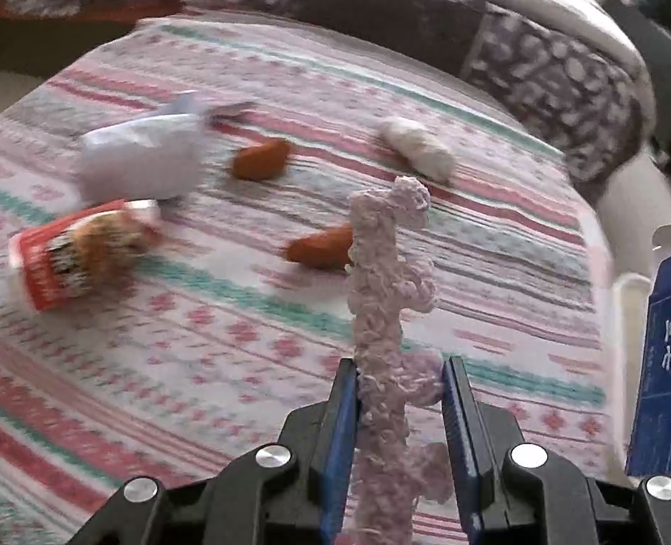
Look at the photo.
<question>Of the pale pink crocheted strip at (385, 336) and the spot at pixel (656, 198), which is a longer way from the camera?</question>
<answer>The spot at pixel (656, 198)</answer>
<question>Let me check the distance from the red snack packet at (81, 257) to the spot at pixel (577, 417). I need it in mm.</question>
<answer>Approximately 319 millimeters</answer>
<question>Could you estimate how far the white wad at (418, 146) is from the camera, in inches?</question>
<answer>Approximately 14.5 inches</answer>
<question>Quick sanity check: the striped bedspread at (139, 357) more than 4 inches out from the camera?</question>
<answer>Yes</answer>
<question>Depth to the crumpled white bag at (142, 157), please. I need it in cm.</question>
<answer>Approximately 27.3 centimeters</answer>
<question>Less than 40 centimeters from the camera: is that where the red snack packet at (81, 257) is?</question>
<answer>Yes</answer>
